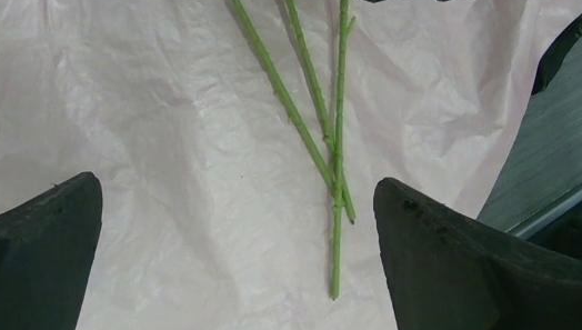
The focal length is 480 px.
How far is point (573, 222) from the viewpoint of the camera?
0.47 meters

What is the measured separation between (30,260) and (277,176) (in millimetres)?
217

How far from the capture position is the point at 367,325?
35.8 cm

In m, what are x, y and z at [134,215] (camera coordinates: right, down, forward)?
(-0.086, 0.027, 0.260)

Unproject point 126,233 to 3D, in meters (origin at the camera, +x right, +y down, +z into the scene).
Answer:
(-0.091, 0.038, 0.258)

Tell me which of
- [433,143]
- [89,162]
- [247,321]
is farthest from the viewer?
[433,143]

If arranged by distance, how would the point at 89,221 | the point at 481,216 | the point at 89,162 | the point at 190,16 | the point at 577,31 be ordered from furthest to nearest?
1. the point at 577,31
2. the point at 481,216
3. the point at 190,16
4. the point at 89,162
5. the point at 89,221

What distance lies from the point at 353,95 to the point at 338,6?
6.1 centimetres

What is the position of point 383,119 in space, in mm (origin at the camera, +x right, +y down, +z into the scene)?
(65, -33, 348)

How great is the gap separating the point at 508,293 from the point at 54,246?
0.09 metres

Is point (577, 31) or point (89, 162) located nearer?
point (89, 162)

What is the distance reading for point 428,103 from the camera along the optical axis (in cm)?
36.4

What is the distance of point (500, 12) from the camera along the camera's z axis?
0.37 meters

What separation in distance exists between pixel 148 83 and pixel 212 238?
0.324ft

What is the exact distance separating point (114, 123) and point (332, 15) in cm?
15.9

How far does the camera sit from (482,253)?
0.09 meters

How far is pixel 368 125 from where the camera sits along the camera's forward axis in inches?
13.45

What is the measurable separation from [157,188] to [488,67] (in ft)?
0.86

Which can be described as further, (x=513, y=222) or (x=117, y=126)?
(x=513, y=222)

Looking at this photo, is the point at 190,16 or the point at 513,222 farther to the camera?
the point at 513,222

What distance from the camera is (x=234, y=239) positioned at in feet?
0.97

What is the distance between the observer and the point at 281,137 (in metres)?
0.31

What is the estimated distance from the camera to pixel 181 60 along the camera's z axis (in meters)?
0.27
